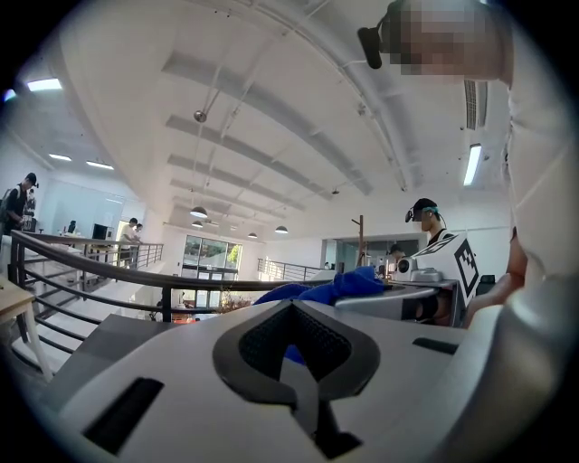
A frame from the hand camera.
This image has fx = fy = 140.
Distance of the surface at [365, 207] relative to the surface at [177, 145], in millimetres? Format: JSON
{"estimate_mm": 6014}
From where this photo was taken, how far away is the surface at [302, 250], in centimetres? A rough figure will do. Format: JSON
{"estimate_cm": 619}
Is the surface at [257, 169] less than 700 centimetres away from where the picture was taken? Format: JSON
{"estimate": true}
